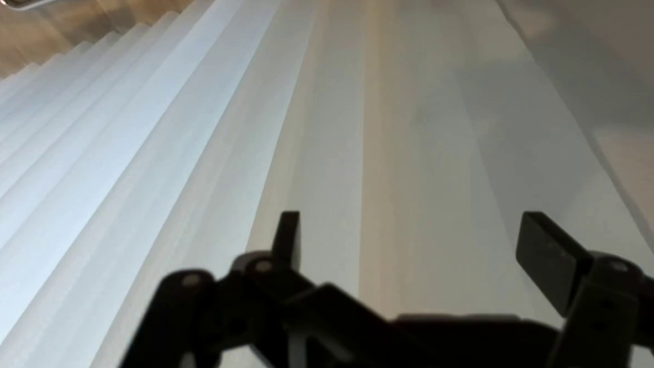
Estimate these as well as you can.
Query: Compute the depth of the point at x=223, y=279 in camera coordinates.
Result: 4.6 inches
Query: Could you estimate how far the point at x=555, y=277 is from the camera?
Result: 5.2 inches
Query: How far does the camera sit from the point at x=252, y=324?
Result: 4.5 inches
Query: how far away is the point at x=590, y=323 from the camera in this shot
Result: 3.4 inches
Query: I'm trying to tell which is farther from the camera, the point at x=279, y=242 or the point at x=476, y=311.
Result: the point at x=476, y=311
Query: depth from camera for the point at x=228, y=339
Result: 4.5 inches
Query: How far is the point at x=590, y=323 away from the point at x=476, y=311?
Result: 8.8 inches
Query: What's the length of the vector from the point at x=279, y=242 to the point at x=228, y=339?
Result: 1.3 inches
